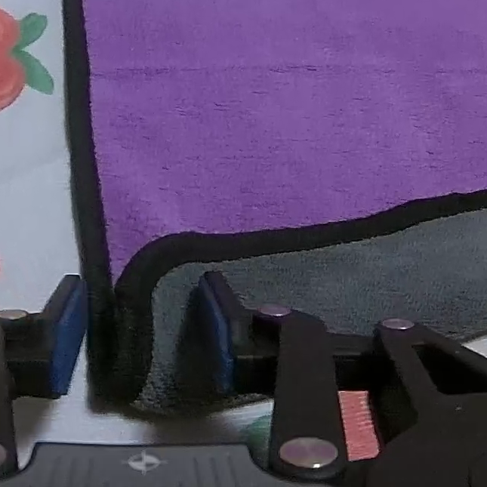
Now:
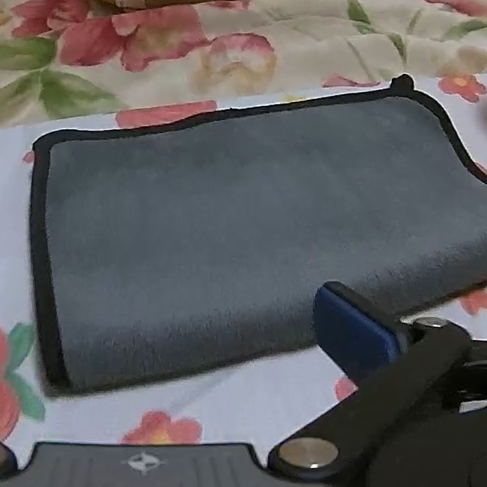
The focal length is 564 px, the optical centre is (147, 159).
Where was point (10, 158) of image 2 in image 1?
out of view
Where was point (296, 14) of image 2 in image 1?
out of view
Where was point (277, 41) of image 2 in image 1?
out of view
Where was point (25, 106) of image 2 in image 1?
out of view
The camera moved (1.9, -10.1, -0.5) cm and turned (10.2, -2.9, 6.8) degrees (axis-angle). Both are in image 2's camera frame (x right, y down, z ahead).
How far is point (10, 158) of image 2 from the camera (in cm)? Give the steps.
In image 1: out of view, so can't triangulate
Depth ≈ 38.0 cm
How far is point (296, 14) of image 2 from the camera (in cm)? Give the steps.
In image 1: out of view, so can't triangulate
Depth ≈ 57.4 cm
